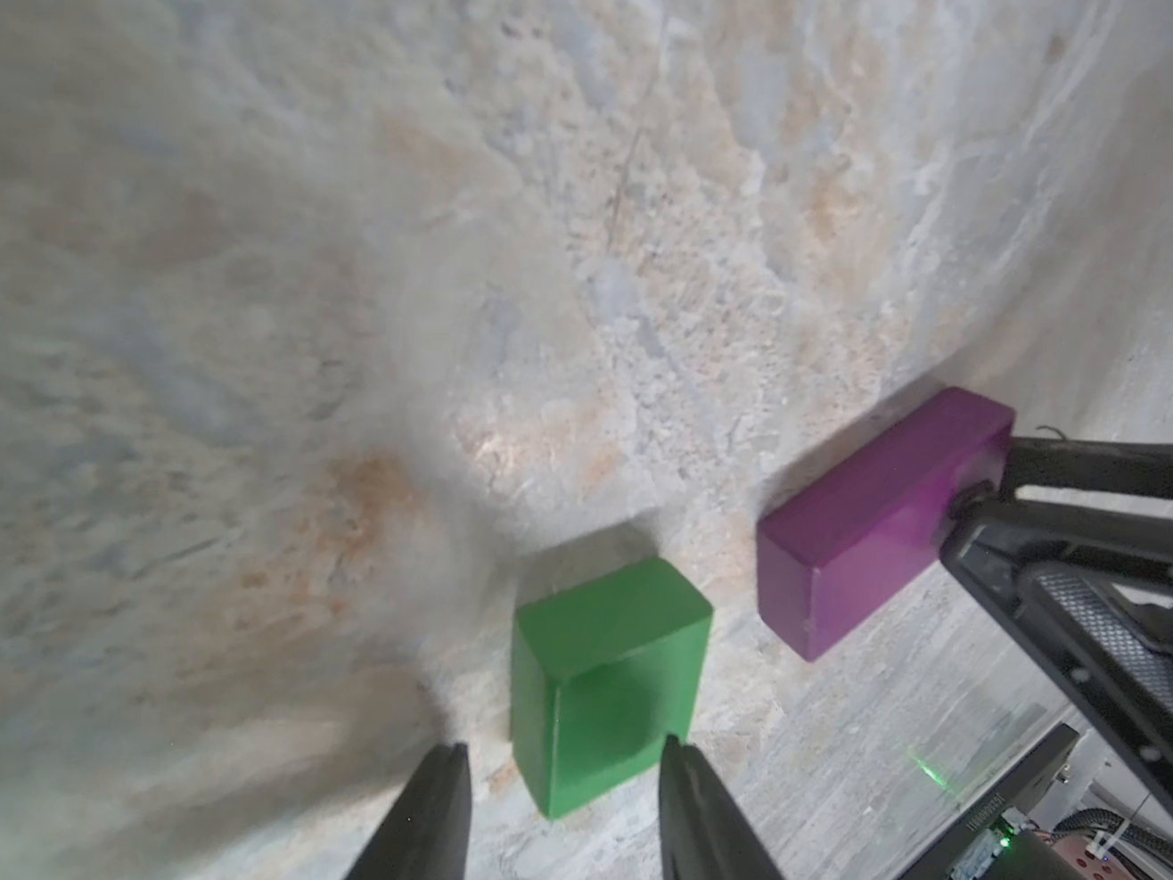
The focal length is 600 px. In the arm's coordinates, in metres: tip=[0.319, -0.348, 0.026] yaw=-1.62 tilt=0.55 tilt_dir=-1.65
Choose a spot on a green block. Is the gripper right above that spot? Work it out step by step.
Green block: at (608, 634)
Going straight down, the gripper lands at: (568, 765)
Offset right in the picture ≈ 0.006 m
Offset up in the picture ≈ 0.024 m
Picture right, in the arm's axes = (cos(yaw), sin(yaw)) = (cos(-1.62), sin(-1.62)) = (-0.049, -0.999)
Picture up, in the arm's axes = (-sin(yaw), cos(yaw)) = (0.999, -0.049)
Move = offset right × picture right + offset up × picture up = 0.006 × (-0.049, -0.999) + 0.024 × (0.999, -0.049) = (0.024, -0.007) m
New position = tip + move = (0.319, -0.348) + (0.024, -0.007) = (0.343, -0.355) m
Distance to move = √(0.024² + (-0.007)²) = 0.025 m
Lined up (within 0.02 m)? 0.025 ≥ 0.02, so no
